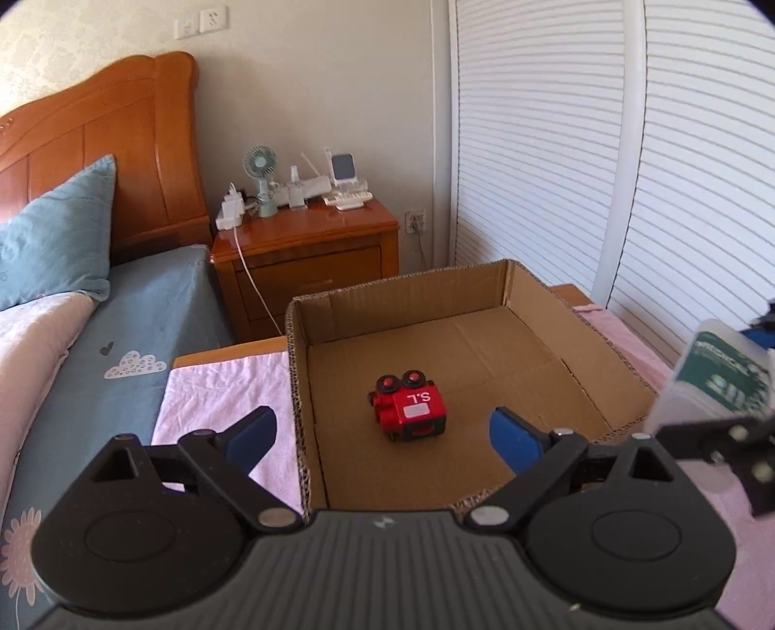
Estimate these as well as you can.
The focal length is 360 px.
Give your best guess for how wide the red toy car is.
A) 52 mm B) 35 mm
A)
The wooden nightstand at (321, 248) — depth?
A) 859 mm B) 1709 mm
A)
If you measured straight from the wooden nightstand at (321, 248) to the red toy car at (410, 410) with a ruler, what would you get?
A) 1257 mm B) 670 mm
B)
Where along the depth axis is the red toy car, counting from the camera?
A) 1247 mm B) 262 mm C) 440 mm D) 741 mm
B)
